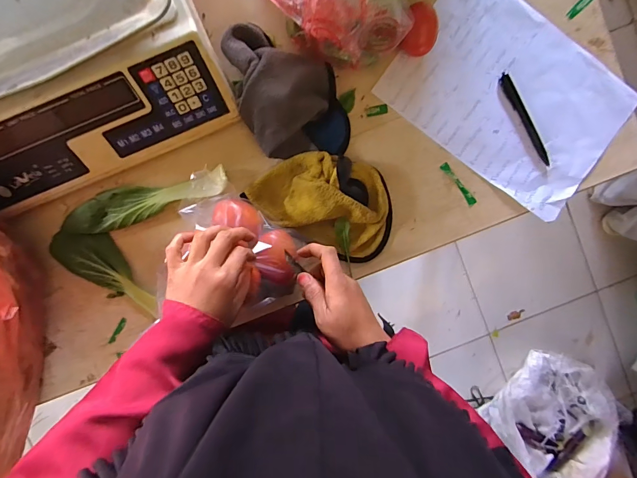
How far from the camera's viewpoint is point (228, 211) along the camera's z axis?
429 millimetres

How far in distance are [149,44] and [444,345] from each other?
1235 mm

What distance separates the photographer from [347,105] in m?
0.475

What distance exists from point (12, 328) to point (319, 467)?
0.367 m

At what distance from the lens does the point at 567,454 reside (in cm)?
121.5

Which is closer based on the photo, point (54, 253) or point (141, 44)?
point (141, 44)

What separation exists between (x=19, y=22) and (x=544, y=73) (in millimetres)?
604

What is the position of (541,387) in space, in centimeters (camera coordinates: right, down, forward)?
(73.4, 48.7, 120.2)

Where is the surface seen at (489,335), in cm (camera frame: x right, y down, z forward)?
(60.4, 34.1, 129.0)

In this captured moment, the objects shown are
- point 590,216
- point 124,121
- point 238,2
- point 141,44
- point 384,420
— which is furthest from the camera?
point 590,216

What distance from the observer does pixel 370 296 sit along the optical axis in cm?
125.9

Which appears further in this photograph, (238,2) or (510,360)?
(510,360)

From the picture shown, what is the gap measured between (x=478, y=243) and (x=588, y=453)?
77.5cm

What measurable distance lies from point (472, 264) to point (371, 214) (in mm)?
1099

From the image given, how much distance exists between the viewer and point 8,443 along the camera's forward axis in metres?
0.414

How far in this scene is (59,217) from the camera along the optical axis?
1.550 ft

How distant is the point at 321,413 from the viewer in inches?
9.37

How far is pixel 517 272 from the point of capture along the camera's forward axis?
1383 millimetres

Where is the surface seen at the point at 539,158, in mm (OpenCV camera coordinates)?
(294, -107, 485)

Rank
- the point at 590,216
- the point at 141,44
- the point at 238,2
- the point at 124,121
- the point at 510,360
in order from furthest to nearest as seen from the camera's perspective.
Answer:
the point at 510,360 > the point at 590,216 > the point at 238,2 > the point at 124,121 > the point at 141,44

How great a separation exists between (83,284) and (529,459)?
1379mm

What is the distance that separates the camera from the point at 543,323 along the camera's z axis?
1.354 m

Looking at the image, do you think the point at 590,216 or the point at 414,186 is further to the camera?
the point at 590,216
